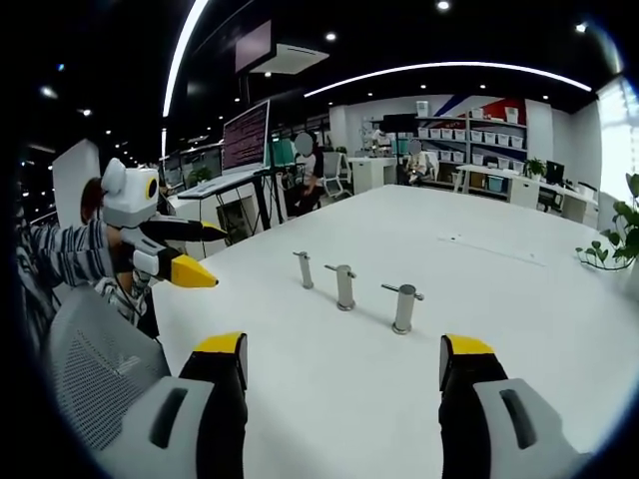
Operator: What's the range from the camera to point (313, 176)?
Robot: 243.5 centimetres.
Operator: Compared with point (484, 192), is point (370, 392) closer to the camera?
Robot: Yep.
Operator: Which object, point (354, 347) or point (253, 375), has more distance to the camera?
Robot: Point (354, 347).
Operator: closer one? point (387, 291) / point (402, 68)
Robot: Point (387, 291).
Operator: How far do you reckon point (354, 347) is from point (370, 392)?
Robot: 6.4 centimetres.
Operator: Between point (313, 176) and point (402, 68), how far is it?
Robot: 337.9 centimetres.
